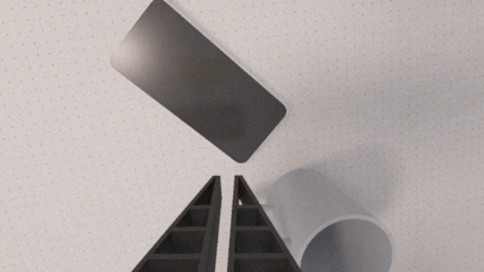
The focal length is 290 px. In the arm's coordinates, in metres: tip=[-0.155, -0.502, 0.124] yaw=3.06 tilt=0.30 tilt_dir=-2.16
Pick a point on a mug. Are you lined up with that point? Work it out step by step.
Mug: pixel (315, 209)
Where the gripper would land: (216, 134)
Error right in the image ~ 0.064 m
Error up in the image ~ -0.042 m
Image right, in the arm's axes = (cos(yaw), sin(yaw)) = (cos(3.06), sin(3.06)) = (-0.997, 0.082)
Image up, in the arm's axes = (-sin(yaw), cos(yaw)) = (-0.082, -0.997)
Move = error right * image right + error up * image up = 0.064 * (-0.997, 0.082) + (-0.042) * (-0.082, -0.997) = (-0.060, 0.047) m
New position = tip + move = (-0.155, -0.502) + (-0.060, 0.047) = (-0.215, -0.455) m
Length of the move = sqrt((-0.060)**2 + 0.047**2) = 0.076 m
Lined up (within 0.02 m)? 0.076 >= 0.02, so no
